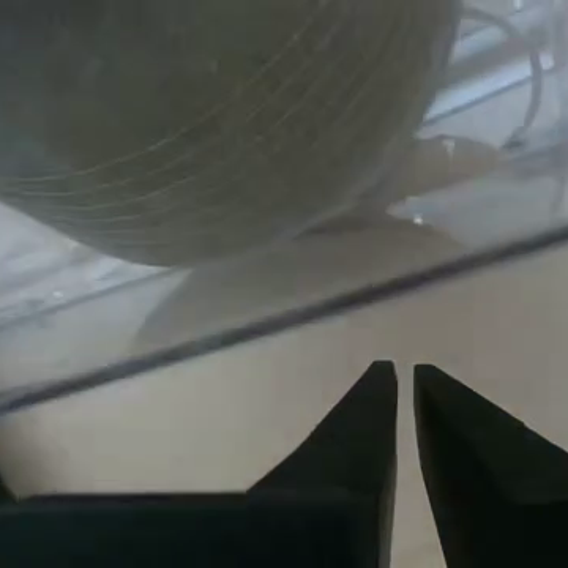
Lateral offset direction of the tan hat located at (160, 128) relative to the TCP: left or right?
left
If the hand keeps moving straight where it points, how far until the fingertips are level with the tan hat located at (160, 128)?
0.016m
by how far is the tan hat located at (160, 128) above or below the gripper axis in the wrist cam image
up: 0.051m
